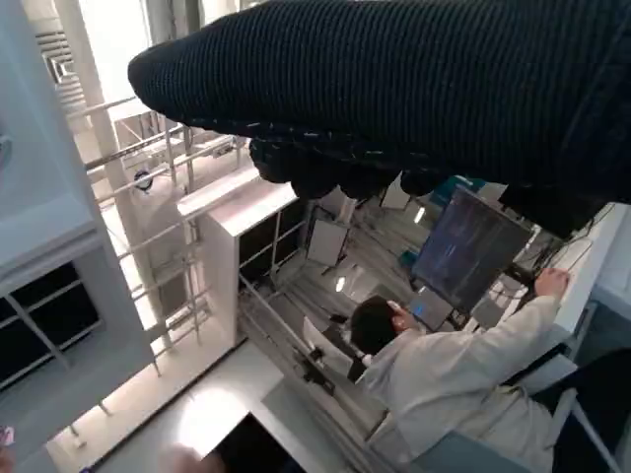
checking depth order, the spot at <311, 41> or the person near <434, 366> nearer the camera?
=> The spot at <311, 41> is closest.
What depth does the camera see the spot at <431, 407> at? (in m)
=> It's 1.048 m away.
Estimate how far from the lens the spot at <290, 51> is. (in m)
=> Roughly 0.068 m from the viewpoint.
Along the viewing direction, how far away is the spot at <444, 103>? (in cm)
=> It's roughly 6.0 cm from the lens.
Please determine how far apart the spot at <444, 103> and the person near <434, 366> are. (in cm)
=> Around 111.4 cm.
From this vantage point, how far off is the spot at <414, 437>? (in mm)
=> About 1065 mm.
